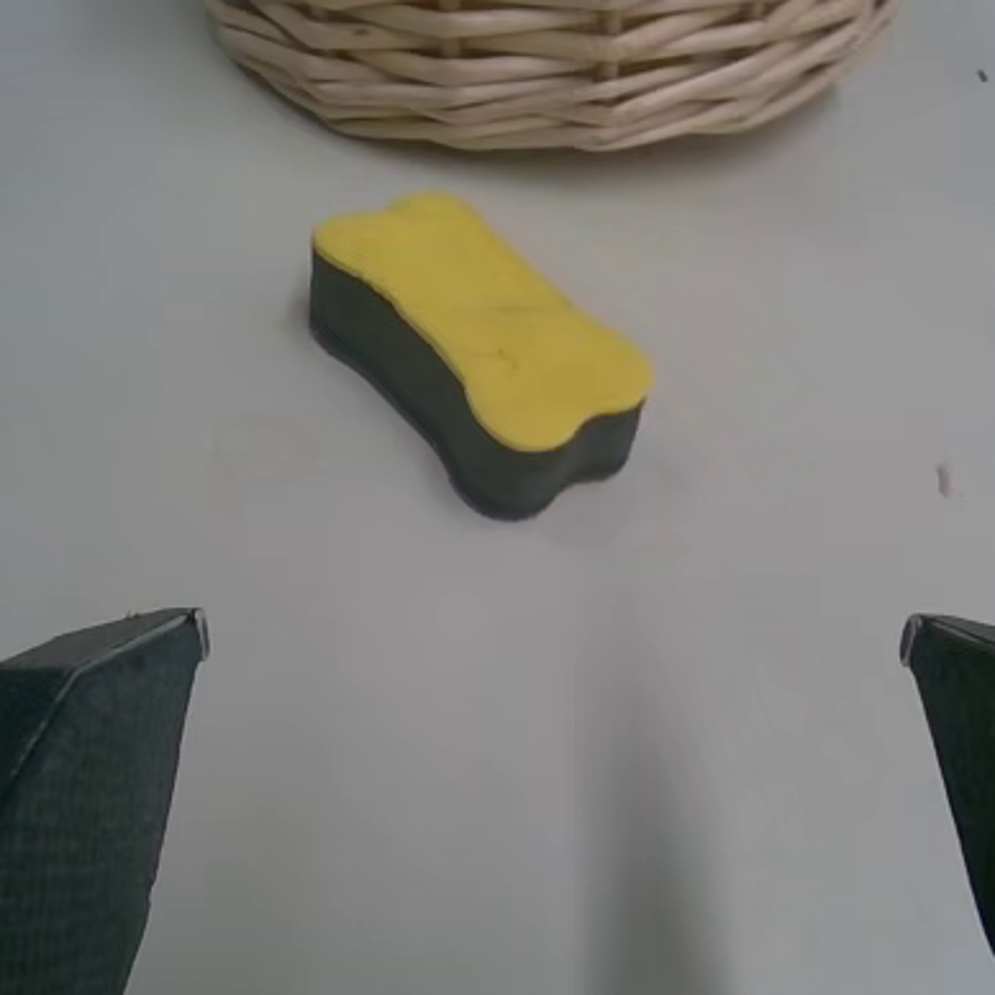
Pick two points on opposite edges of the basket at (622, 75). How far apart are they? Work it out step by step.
Real size ≈ 14.8 cm
Endpoints: (257, 75), (839, 75)
Apparent size = 839 - 257 = 582 px
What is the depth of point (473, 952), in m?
0.14
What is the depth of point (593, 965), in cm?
14.1
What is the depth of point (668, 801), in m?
0.16
